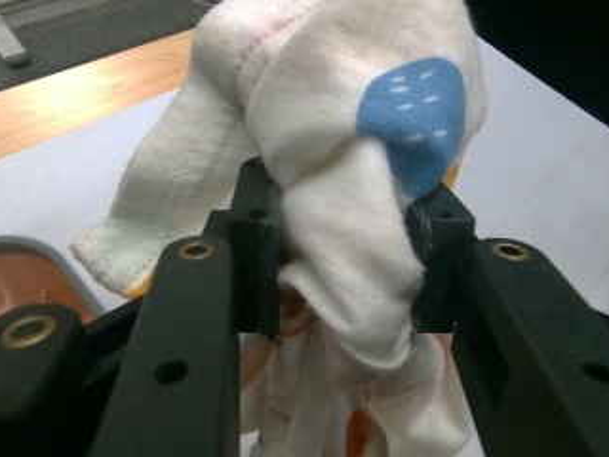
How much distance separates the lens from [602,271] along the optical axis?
370 mm

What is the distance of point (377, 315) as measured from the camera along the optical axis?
7.8 cm

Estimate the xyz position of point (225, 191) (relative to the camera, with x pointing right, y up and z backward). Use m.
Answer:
(-0.021, 0.010, -0.111)

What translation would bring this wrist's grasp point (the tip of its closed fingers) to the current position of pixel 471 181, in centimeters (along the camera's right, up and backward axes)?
(15.7, 4.1, -29.3)

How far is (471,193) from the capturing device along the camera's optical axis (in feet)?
1.29

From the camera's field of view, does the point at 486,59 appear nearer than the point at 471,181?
No

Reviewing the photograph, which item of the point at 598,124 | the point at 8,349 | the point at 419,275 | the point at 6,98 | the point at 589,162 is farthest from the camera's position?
the point at 598,124

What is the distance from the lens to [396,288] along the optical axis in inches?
3.16

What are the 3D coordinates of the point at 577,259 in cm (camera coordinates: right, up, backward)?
(24.7, -2.8, -37.2)

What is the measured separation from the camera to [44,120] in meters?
0.36

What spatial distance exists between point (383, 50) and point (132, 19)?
174.9 cm

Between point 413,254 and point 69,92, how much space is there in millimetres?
412

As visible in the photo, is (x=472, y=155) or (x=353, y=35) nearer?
(x=353, y=35)

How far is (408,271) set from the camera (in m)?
0.08

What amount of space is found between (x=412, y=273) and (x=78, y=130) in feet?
1.18

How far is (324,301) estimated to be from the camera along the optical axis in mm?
80

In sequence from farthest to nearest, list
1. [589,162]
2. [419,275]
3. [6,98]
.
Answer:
[589,162] → [6,98] → [419,275]

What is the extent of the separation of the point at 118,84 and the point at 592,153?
50.9 cm

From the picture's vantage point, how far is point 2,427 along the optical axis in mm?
46

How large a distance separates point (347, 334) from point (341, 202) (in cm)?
2.5

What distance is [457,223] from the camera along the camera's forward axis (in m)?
0.08

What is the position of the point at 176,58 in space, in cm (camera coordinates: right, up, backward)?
(-13.7, 18.2, -43.9)

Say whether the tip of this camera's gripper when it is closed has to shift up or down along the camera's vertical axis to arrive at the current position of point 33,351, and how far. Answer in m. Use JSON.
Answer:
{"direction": "down", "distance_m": 0.021}

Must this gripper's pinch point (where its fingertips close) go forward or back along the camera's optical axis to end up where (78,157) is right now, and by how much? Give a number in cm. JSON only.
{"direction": "forward", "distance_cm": 23.1}

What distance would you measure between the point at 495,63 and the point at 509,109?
0.280 ft

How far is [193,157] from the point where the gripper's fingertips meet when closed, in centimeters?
3.6

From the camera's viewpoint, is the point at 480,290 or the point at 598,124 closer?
the point at 480,290
